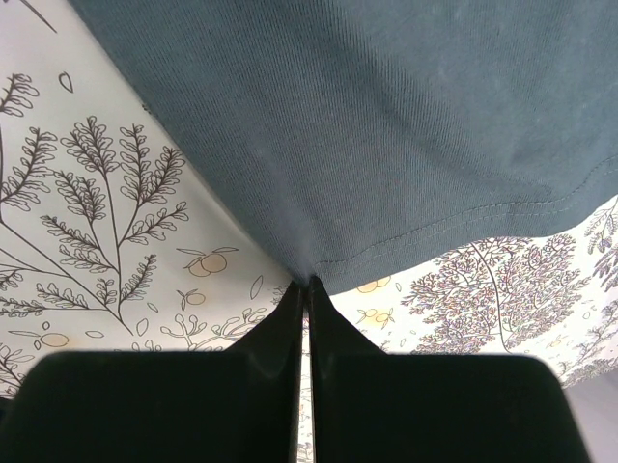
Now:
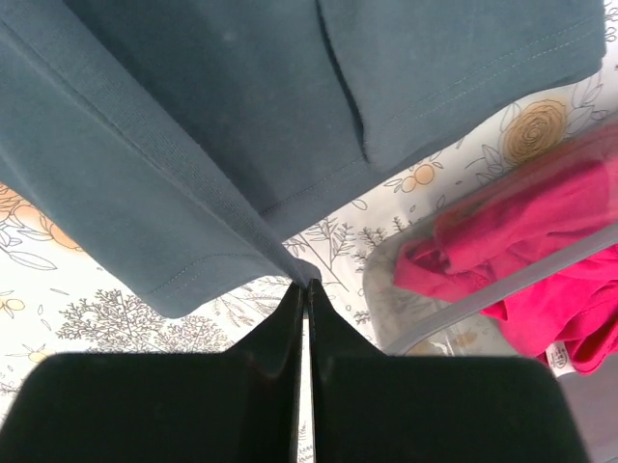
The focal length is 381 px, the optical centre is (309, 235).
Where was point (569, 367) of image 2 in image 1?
out of view
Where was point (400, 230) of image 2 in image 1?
out of view
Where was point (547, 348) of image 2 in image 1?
out of view
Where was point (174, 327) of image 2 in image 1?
[532, 250]
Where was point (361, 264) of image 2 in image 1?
out of view
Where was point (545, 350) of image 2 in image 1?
out of view
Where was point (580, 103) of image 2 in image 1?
out of view
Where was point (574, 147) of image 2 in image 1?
out of view
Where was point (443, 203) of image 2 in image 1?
out of view
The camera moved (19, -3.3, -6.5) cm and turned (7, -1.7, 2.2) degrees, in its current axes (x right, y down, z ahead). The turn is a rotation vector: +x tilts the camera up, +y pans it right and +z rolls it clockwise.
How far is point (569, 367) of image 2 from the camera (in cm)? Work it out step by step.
In image 1: out of view, so can't triangulate
Depth by eye ~ 28.4 cm
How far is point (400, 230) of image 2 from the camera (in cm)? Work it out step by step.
In image 1: out of view, so can't triangulate
Depth by eye ~ 22.7 cm
